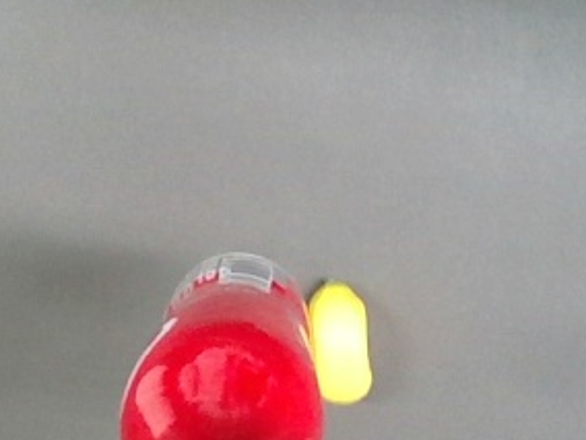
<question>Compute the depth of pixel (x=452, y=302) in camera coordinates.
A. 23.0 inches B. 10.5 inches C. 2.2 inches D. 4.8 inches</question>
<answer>A. 23.0 inches</answer>
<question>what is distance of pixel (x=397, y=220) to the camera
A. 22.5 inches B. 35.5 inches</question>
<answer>A. 22.5 inches</answer>
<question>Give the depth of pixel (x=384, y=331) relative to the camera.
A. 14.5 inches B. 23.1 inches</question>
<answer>B. 23.1 inches</answer>
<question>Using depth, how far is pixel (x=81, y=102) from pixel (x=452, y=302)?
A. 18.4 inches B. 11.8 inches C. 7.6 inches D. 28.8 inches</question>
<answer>B. 11.8 inches</answer>
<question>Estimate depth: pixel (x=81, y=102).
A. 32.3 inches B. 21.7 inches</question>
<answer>B. 21.7 inches</answer>
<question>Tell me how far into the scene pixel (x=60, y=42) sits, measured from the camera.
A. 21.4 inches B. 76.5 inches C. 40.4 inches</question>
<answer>A. 21.4 inches</answer>
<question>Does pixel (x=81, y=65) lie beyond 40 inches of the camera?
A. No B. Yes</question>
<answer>A. No</answer>
